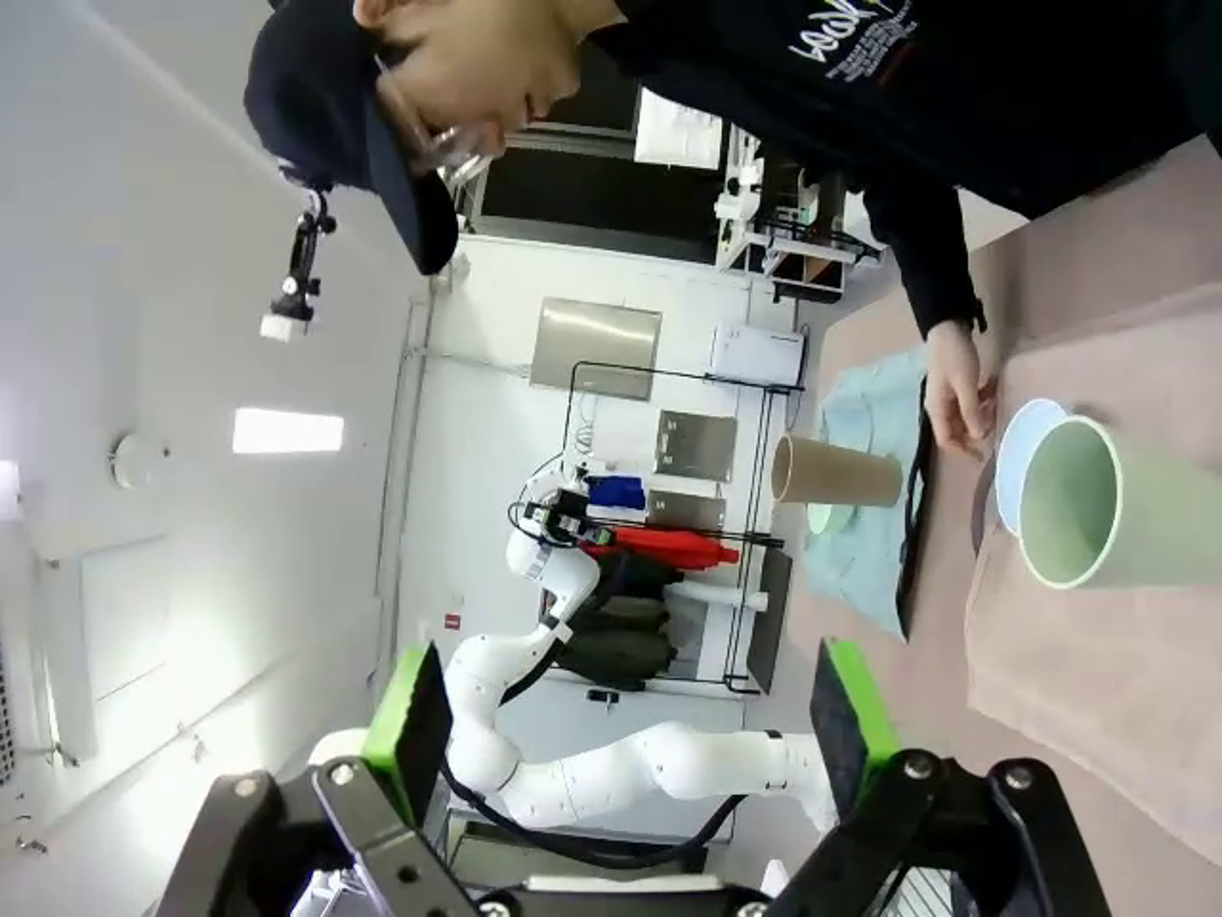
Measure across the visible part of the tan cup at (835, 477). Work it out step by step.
Actual span ~ 7.0 cm
Endpoints: (834, 503), (838, 448)
Apparent span = sqrt((838 - 834)**2 + (503 - 448)**2) = 55 px
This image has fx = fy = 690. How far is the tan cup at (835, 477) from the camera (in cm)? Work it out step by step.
Distance from the camera = focal length * actual span / apparent span = 690 * 7.0 / 55 = 87.8 cm
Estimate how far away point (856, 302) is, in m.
3.347
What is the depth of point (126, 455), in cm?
175.9
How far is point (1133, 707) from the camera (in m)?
0.370
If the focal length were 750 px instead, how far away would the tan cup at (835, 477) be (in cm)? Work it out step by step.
Distance from the camera = focal length * actual span / apparent span = 750 * 7.0 / 55 = 95.5 cm
